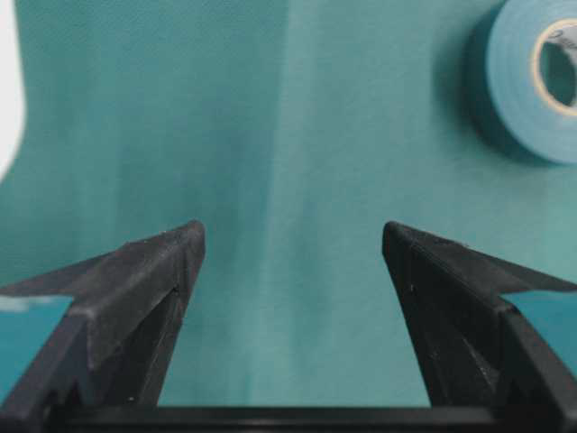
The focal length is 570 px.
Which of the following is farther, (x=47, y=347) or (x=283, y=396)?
(x=283, y=396)

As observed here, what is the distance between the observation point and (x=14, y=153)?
188 millimetres

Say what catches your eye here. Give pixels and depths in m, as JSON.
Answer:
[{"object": "teal roll", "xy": [532, 81], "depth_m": 0.210}]

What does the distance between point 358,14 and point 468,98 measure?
54mm

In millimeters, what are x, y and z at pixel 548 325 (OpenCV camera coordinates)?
(42, 17, 89)

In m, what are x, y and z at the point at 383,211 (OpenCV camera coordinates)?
(0.039, 0.000, 0.214)

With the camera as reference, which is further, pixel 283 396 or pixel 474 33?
pixel 474 33

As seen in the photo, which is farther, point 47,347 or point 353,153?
point 353,153

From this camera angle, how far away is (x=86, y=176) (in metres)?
0.193

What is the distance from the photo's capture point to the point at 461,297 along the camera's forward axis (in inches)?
4.17

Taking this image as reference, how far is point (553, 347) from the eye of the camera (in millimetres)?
87

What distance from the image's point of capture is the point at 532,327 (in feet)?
0.290

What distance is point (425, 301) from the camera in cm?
13.8

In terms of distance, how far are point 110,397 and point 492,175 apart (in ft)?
0.545

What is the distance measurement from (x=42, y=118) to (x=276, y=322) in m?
0.106

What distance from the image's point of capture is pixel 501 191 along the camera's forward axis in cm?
22.5

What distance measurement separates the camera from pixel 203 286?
19.9 cm
